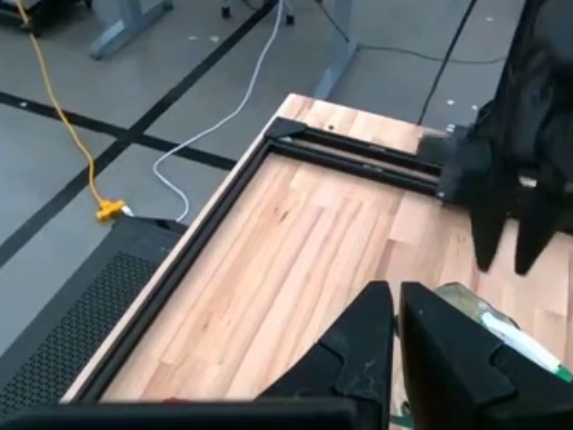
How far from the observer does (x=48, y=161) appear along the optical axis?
220.8cm

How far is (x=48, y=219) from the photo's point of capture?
197.7cm

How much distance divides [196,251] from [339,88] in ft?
6.586

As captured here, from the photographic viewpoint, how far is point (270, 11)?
316.0 cm

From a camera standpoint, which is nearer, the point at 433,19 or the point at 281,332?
the point at 281,332

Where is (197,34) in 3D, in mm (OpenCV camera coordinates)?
(-495, -1034, 2958)

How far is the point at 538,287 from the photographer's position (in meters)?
0.692

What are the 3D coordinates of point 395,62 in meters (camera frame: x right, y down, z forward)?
(0.618, -0.862, 2.768)

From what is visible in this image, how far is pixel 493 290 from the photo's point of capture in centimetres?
69.0

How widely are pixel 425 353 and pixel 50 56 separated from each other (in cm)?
308.2

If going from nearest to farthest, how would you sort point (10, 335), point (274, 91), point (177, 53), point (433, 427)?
1. point (433, 427)
2. point (10, 335)
3. point (274, 91)
4. point (177, 53)

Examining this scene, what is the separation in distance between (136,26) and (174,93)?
63.6 centimetres

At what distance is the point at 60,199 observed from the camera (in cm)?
204.9

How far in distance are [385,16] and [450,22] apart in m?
0.420

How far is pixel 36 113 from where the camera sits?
95.93 inches

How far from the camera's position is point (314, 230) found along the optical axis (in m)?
0.778

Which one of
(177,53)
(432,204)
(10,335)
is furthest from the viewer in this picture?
(177,53)

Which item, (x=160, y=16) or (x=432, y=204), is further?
(x=160, y=16)

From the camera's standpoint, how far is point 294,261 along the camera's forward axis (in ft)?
2.419

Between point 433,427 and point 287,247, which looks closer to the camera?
point 433,427

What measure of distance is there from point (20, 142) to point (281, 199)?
6.114 feet

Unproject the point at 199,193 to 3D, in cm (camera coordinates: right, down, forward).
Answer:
(-33.8, -8.6, 206.1)

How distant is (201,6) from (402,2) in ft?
4.318
